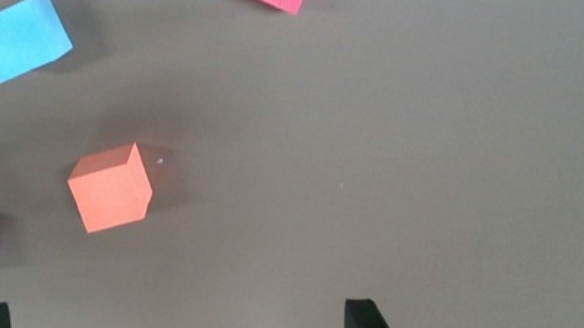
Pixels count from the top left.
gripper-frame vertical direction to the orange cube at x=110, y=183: Down.
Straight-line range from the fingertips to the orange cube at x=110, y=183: 39.4 centimeters.
